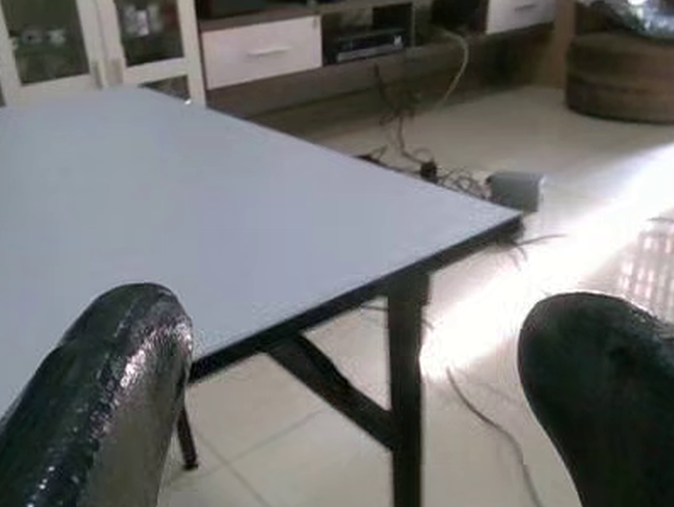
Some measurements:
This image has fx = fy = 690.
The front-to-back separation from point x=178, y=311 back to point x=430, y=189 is 0.475 m.
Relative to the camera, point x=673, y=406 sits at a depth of 0.071 m.
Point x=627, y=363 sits 0.080 m from the camera.
